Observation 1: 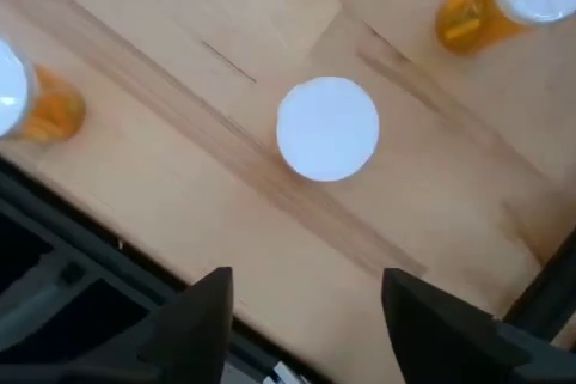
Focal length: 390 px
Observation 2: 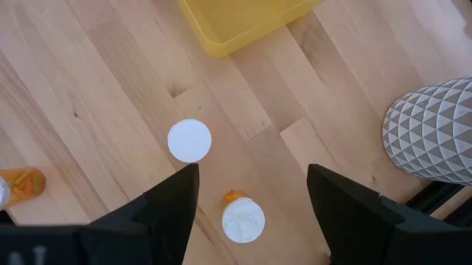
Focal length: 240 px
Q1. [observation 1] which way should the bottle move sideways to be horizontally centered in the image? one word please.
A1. Left

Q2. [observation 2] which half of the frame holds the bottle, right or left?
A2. Left

